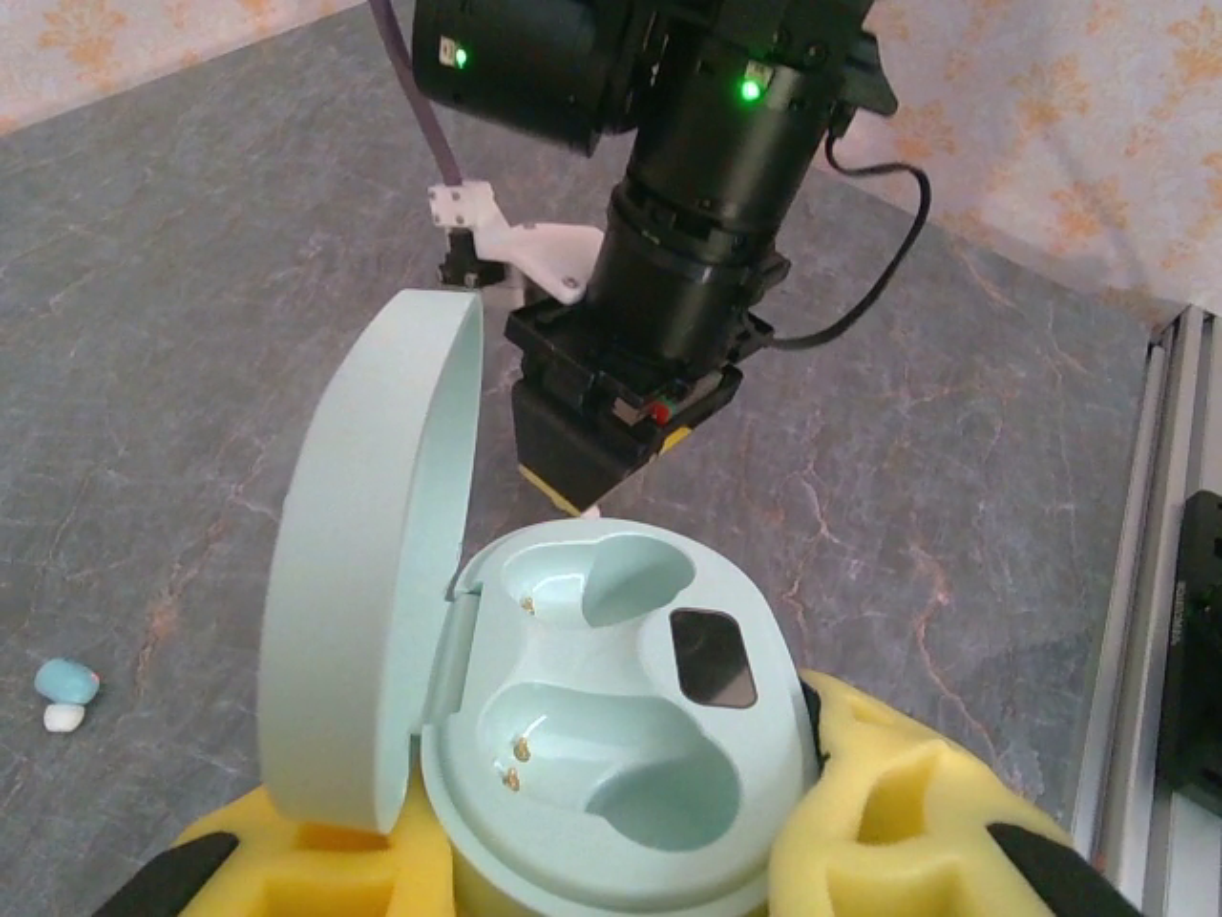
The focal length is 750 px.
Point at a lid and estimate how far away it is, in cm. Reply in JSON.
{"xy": [375, 505], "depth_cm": 5.8}
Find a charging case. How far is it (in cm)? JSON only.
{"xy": [587, 692], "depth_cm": 7.7}
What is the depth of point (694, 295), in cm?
25.2
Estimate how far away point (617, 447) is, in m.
0.28
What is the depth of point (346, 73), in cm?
58.9
